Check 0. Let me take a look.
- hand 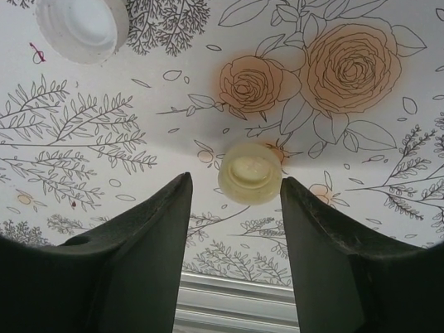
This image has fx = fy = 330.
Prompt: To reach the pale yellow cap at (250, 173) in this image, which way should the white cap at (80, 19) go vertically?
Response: down

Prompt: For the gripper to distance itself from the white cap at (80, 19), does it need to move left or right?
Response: right

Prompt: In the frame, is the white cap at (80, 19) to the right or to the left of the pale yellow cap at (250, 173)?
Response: left

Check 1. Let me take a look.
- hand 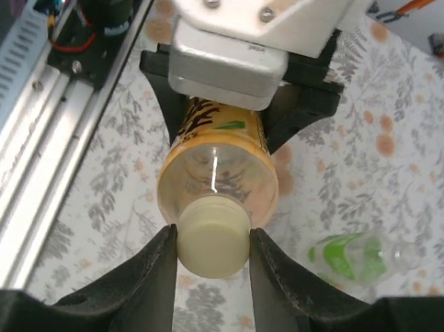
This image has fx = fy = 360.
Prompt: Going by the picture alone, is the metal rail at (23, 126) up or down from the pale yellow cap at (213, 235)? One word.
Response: up

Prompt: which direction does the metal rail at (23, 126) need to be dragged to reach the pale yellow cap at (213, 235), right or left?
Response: right

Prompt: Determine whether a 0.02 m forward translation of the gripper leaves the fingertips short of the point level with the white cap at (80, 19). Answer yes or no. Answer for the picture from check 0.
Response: Yes.

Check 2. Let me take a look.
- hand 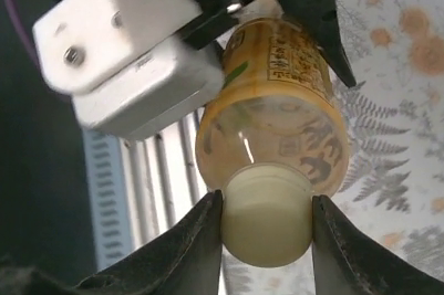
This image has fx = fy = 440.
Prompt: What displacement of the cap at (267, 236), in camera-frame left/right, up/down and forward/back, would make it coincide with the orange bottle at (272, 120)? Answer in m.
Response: 0.002 to the right, 0.038 up and 0.028 forward

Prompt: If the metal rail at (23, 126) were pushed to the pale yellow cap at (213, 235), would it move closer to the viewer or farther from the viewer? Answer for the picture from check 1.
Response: closer

